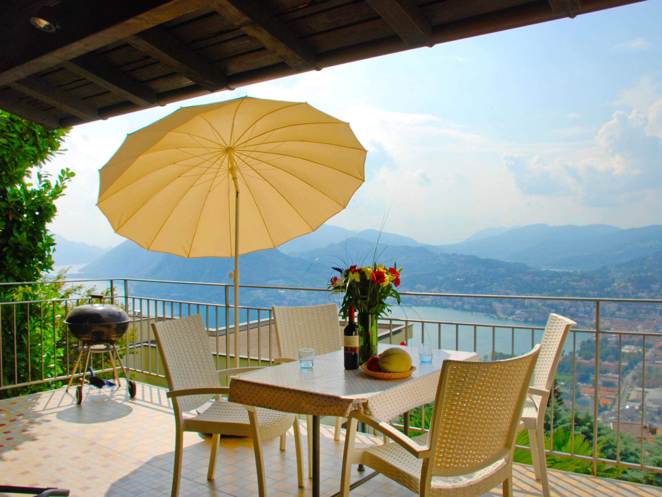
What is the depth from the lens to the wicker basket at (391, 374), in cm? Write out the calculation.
Opposite edges: (359, 367), (414, 370)
Actual span parallel to the image plane ≈ 26.8 cm
Span in the image = √((414 - 359)² + (370 - 367)²) = 55 px
Focal length ≈ 480 px
Depth = focal length × actual span / span in the image = 480 × 26.8 / 55 = 233.9 cm
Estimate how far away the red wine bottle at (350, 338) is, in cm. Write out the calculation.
Opposite edges: (351, 306), (351, 369)
Actual span parallel to the image plane ≈ 33.7 cm
Span in the image = 369 - 306 = 63 px
Depth = focal length × actual span / span in the image = 480 × 33.7 / 63 = 256.8 cm
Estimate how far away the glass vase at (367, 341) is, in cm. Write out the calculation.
Opposite edges: (364, 312), (364, 362)
Actual span parallel to the image plane ≈ 27.9 cm
Span in the image = 362 - 312 = 50 px
Depth = focal length × actual span / span in the image = 480 × 27.9 / 50 = 267.8 cm
